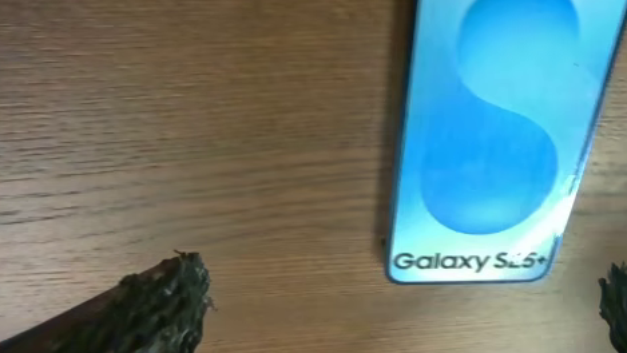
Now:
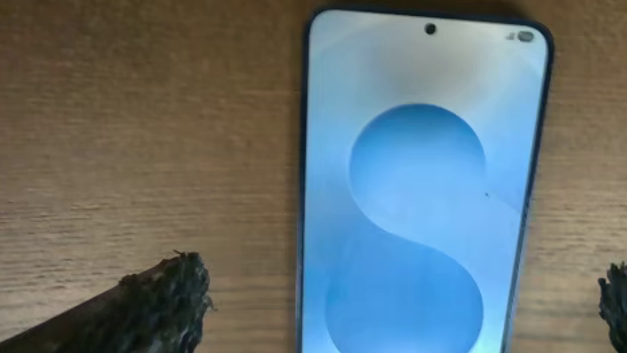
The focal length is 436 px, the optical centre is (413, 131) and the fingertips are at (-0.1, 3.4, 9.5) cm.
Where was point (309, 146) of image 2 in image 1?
[420, 18]
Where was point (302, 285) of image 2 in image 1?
[401, 155]
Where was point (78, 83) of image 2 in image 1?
out of view
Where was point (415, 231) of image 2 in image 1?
[509, 100]
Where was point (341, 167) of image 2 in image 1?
[450, 39]
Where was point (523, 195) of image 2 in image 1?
[604, 69]
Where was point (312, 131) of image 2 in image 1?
[425, 3]
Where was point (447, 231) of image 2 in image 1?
[536, 101]
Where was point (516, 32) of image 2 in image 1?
out of view
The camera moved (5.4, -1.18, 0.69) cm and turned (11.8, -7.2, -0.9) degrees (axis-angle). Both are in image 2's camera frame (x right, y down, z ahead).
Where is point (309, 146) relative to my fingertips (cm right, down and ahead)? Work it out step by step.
Match in image 1: (420, 18)
Lens distortion: small
Without the rotation = (420, 18) rotated by (-11.8, 7.2, 0.9) degrees = (475, 110)
Parallax in x = 475 - 309 = 166 px
Pixels from centre = 475 - 413 = 62 px
Depth = (focal length * move right - pixels from centre * move ahead) / parallax = (436 * 5.4 - 62 * 0.69) / 166 = (2354.4 - 42.78) / 166 = 2311.62 / 166 = 13.9 cm
Right of the camera = (x - centre x) * depth / focal length = (309 - 413) * 13.9 / 436 = -3.3 cm
Down from the camera = (y - centre y) * depth / focal length = (146 - 131) * 13.9 / 436 = 0.5 cm
From the fingertips = (right, down, depth) - fingertips = (-3.3, 0.5, 13.9) - (-0.1, 3.4, 9.5) = (-3.2, -2.9, 4.4) cm
Between the fingers? no
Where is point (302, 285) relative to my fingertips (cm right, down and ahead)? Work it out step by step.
Match in image 1: (401, 155)
Lens distortion: small
Without the rotation = (401, 155) rotated by (-11.8, 7.2, 0.9) degrees = (456, 248)
Parallax in x = 456 - 302 = 154 px
Pixels from centre = 456 - 413 = 43 px
Depth = (focal length * move right - pixels from centre * move ahead) / parallax = (436 * 5.4 - 43 * 0.69) / 154 = (2354.4 - 29.67) / 154 = 2324.73 / 154 = 15.1 cm
Right of the camera = (x - centre x) * depth / focal length = (302 - 413) * 15.1 / 436 = -3.8 cm
Down from the camera = (y - centre y) * depth / focal length = (285 - 131) * 15.1 / 436 = 5.3 cm
From the fingertips = (right, down, depth) - fingertips = (-3.8, 5.3, 15.1) - (-0.1, 3.4, 9.5) = (-3.7, 1.9, 5.6) cm
Between the fingers? no
